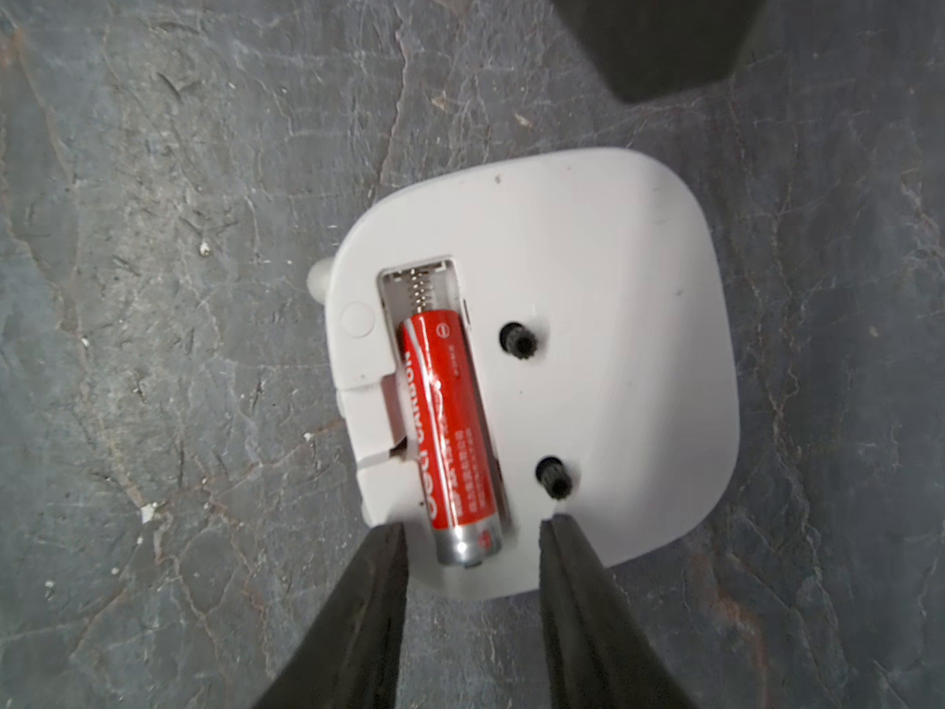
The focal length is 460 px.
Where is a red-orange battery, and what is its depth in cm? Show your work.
Position in the image: (453, 475)
Edges: (417, 444), (483, 431)
Size in pixels = √((483 − 417)² + (444 − 431)²) = 67 px
Physical size ≈ 1.4 cm
Distance = focal length × physical size / size in pixels = 460 × 1.4 / 67 = 9.6 cm
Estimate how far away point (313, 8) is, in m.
0.127
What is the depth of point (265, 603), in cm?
13.6
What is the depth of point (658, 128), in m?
0.141
